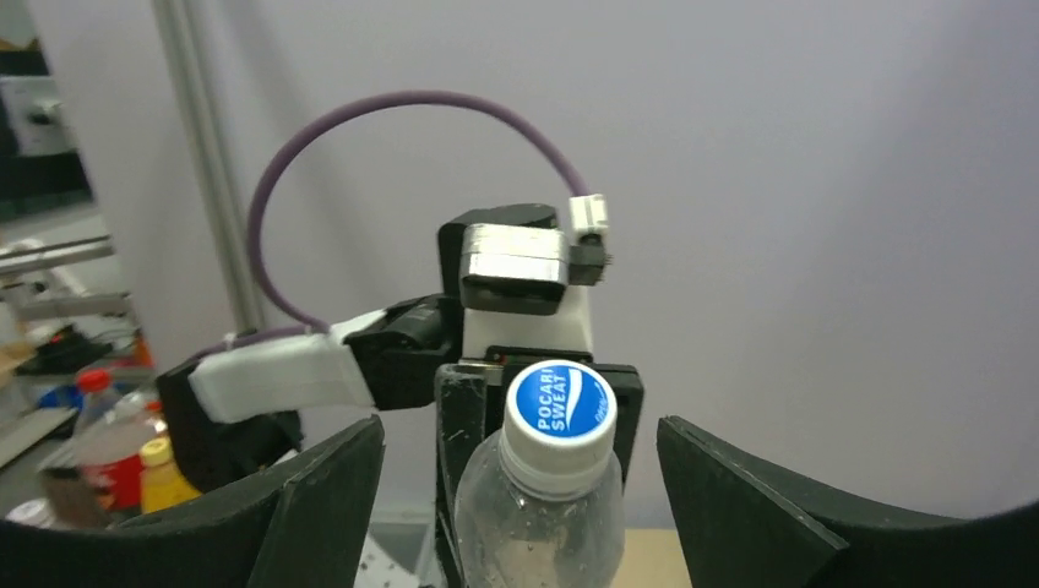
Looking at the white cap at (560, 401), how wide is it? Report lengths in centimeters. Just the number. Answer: 2.8
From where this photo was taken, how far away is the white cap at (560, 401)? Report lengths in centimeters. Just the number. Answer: 13.9
